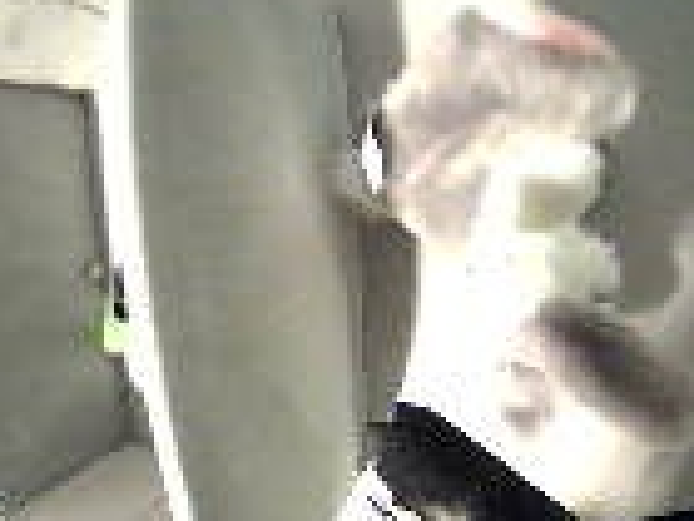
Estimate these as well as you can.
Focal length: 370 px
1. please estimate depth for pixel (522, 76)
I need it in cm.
10.1
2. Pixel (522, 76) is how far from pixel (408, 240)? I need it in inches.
4.8
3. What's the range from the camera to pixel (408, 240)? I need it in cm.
21.5
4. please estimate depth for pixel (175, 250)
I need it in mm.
82
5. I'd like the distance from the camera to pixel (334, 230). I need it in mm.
186
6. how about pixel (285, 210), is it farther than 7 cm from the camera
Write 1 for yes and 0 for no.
1
